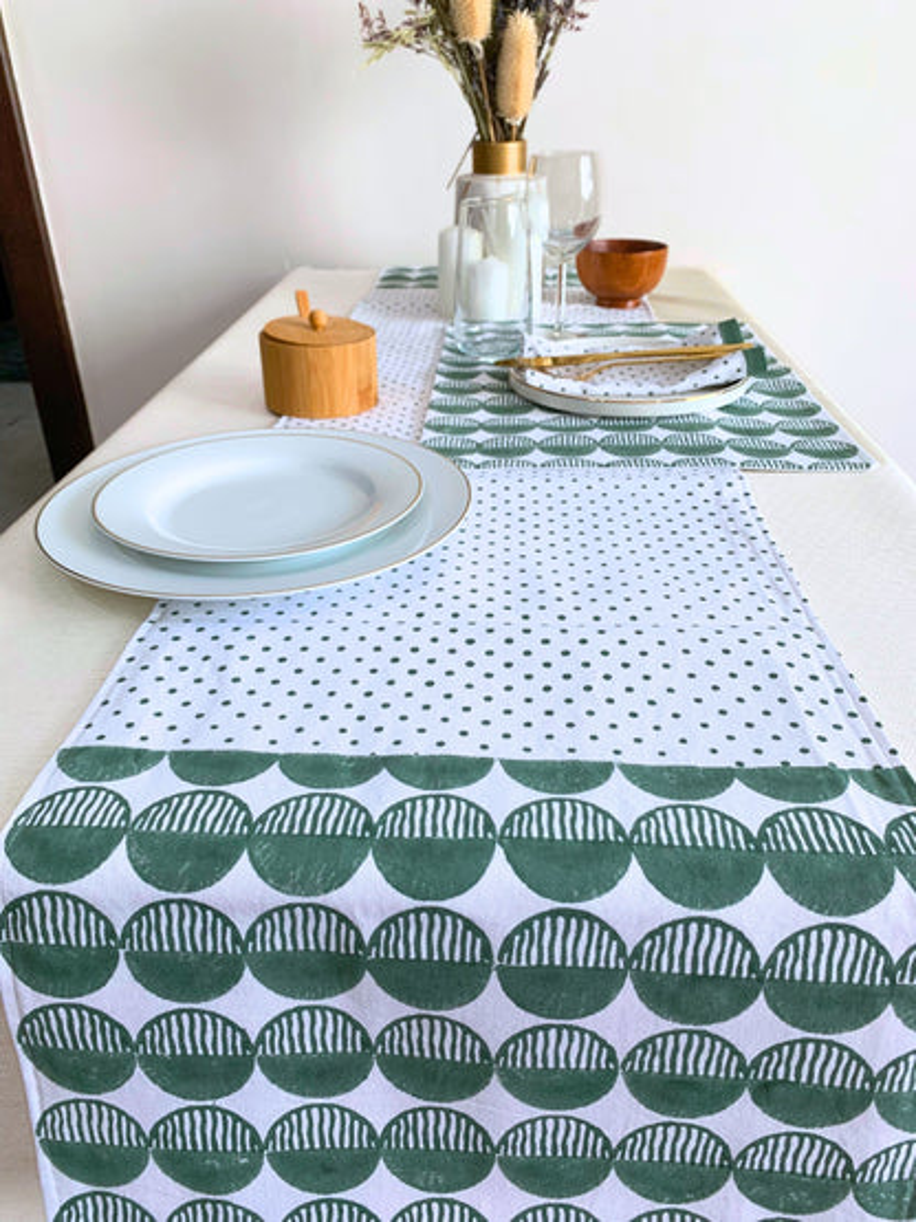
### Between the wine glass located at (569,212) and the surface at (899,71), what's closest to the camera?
the wine glass located at (569,212)

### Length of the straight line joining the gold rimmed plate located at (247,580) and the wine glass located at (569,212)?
2.1 feet

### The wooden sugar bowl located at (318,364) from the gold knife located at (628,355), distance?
0.9 feet

